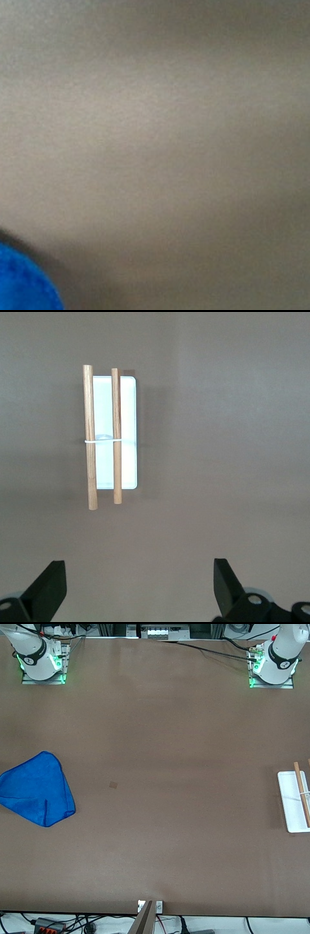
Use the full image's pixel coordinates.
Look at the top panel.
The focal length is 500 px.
Question: 17 cm — is the spot at pixel x=71, y=105 closer than that to the camera? Yes or no?
Answer: Yes

Question: Tell me the distance from the viewpoint to the spot at pixel x=21, y=309. I need it in centimetres.
Answer: 14.7 cm

Question: In this picture, how far from the camera is the spot at pixel x=52, y=25? I need it in centimetres.
Answer: 11.6 cm

